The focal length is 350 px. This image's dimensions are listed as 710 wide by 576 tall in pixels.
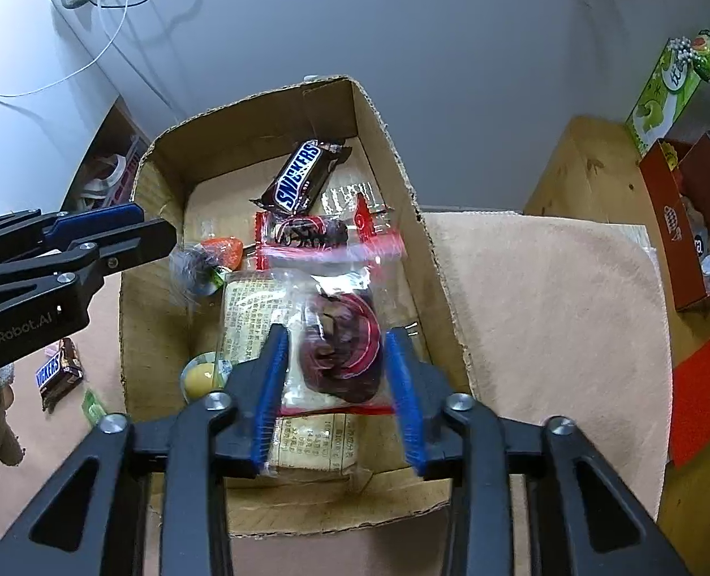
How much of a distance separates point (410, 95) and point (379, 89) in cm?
5.9

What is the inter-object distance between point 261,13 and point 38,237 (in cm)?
49.4

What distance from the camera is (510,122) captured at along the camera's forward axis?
59.0 centimetres

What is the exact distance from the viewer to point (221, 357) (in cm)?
17.7

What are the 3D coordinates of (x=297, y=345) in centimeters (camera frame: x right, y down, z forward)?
(-2.3, 2.4, 14.1)

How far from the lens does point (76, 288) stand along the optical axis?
8.7 cm

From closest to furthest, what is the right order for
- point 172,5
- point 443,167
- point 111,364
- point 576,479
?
point 576,479, point 111,364, point 172,5, point 443,167

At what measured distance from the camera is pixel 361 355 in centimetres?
13.5

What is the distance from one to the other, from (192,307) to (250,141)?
133 mm

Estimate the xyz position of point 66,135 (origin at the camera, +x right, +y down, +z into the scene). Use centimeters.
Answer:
(-54.3, -26.9, 44.0)

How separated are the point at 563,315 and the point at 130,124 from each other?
89.2 cm

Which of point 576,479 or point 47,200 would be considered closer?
point 576,479

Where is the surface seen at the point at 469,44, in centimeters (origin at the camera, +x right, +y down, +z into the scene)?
(19.2, -38.0, 43.7)

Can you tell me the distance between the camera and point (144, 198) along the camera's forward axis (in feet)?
0.672

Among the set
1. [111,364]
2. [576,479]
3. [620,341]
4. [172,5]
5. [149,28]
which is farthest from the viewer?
[149,28]

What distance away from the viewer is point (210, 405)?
0.075 metres

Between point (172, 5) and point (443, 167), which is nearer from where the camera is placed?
point (172, 5)

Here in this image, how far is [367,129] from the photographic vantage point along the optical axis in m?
0.216

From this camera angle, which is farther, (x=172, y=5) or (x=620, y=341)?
(x=172, y=5)

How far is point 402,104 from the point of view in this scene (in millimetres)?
587

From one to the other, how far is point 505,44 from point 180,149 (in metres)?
0.511

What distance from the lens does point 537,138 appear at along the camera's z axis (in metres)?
0.616

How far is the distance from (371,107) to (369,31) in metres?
0.378
